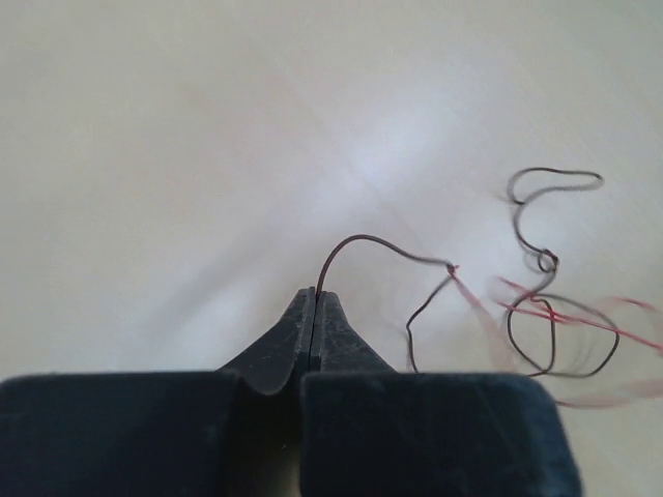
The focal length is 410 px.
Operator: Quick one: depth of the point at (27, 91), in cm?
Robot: 22.6 centimeters
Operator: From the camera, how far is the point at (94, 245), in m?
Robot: 0.225 meters
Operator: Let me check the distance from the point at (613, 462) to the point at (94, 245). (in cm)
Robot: 35.0 centimeters
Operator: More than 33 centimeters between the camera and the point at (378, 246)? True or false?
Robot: false
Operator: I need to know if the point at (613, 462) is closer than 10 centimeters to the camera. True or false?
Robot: false
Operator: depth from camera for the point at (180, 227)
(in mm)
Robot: 233 millimeters
